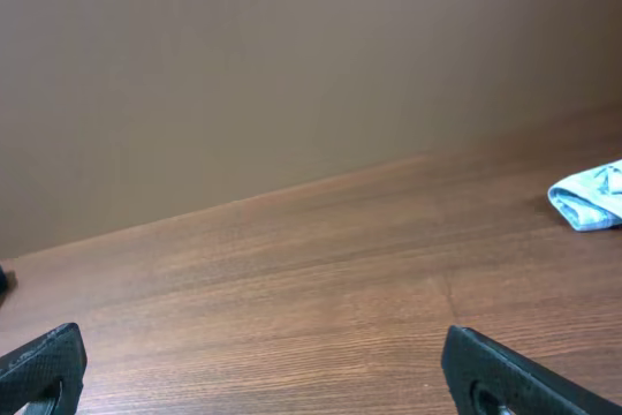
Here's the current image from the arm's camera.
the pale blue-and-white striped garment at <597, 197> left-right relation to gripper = right
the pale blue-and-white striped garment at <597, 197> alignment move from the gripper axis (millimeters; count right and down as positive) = [294, 62]
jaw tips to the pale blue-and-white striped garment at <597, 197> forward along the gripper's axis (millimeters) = 241
